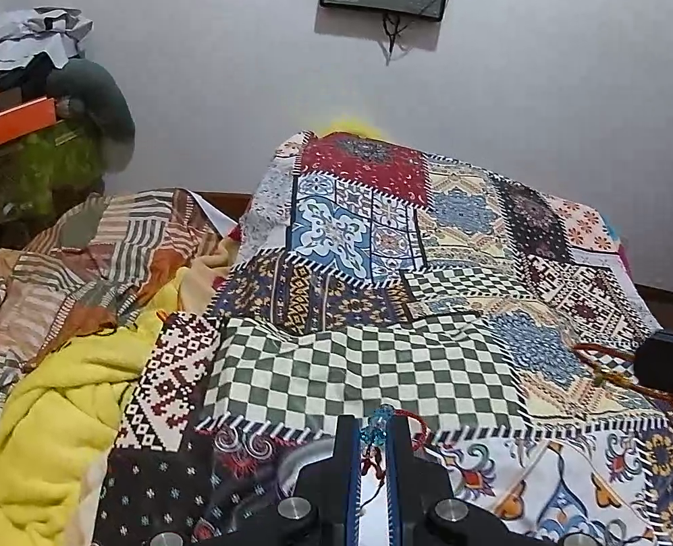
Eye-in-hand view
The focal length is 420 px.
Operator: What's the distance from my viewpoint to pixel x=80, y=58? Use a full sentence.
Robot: The z-distance from the camera to pixel x=80, y=58 is 1163 mm.
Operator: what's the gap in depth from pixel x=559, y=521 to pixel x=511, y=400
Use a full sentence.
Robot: Measured from the camera, pixel x=511, y=400 sits behind pixel x=559, y=521 by 77 mm.
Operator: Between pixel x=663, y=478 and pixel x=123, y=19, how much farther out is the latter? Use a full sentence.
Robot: The depth of pixel x=123, y=19 exceeds that of pixel x=663, y=478 by 959 mm.
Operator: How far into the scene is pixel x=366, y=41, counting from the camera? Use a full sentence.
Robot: From where the picture was taken, pixel x=366, y=41 is about 1261 mm away.
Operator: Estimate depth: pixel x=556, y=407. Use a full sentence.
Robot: The distance between the lens and pixel x=556, y=407 is 306 mm.
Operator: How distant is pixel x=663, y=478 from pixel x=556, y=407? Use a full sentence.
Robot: Measured point to point, pixel x=556, y=407 and pixel x=663, y=478 are 128 mm apart.
